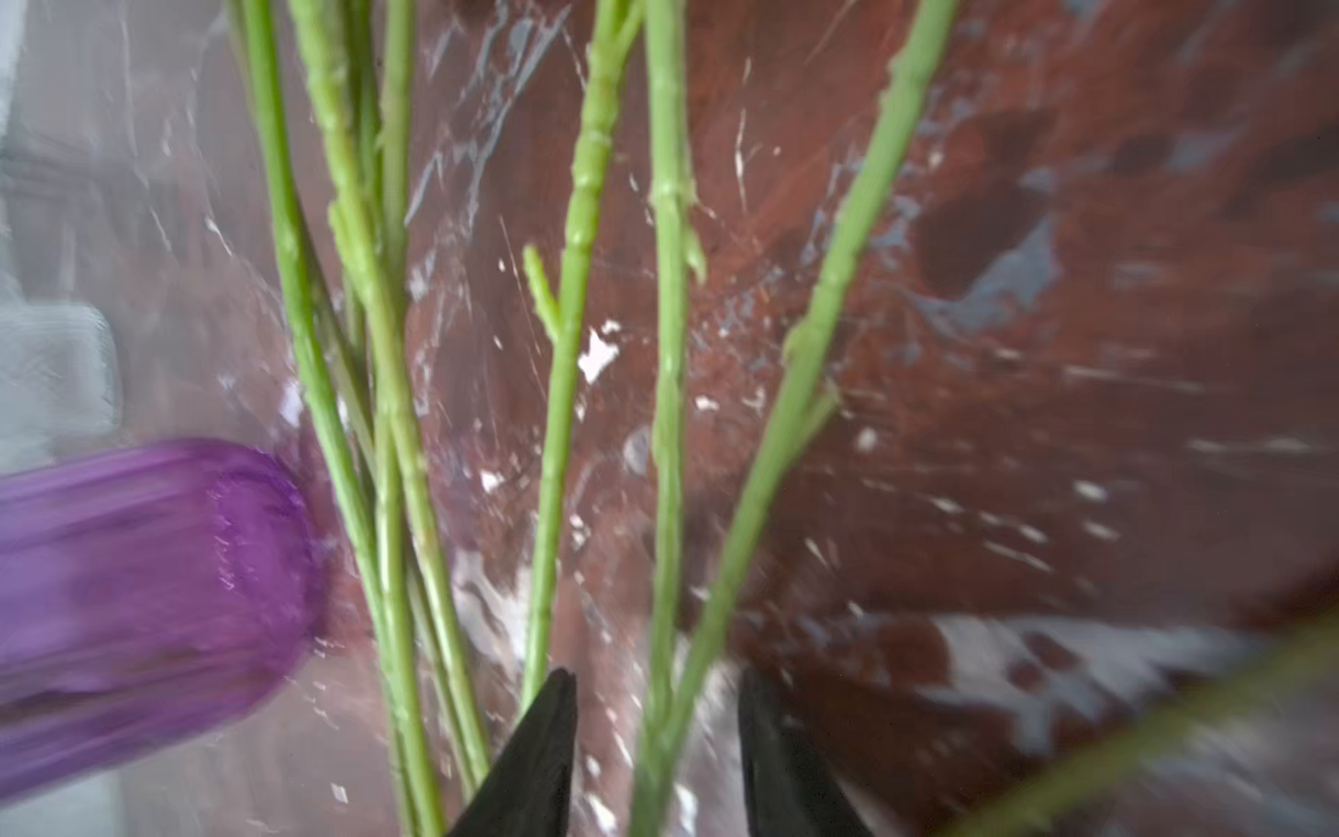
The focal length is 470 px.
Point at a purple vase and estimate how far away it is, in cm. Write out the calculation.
Position in the image: (160, 573)
Endpoints: (107, 454), (173, 741)
Size in pixels = √((173 − 107)² + (741 − 454)²) = 294 px
Physical size ≈ 9.7 cm
Distance from the camera = focal length × physical size ÷ size in pixels = 470 × 9.7 ÷ 294 = 15.5 cm
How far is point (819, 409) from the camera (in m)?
0.09
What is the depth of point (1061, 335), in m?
0.07
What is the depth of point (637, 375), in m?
0.10
